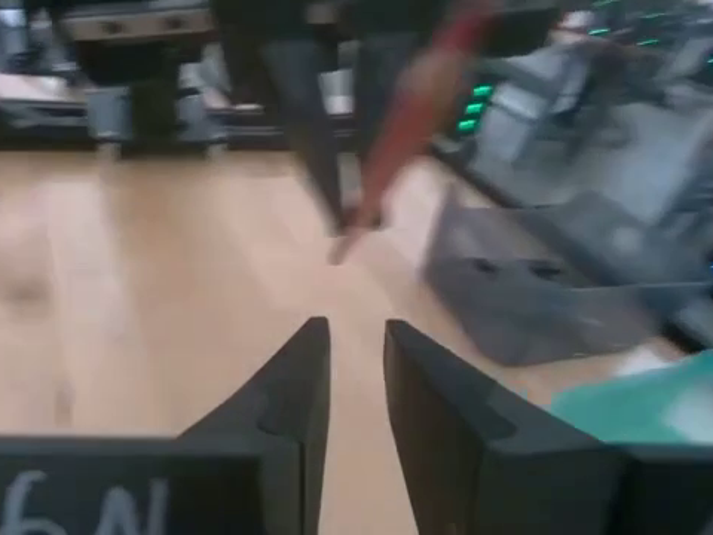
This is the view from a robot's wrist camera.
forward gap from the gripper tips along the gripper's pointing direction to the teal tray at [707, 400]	7.8 inches
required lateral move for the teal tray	right
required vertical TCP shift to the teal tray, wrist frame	6.4 inches down
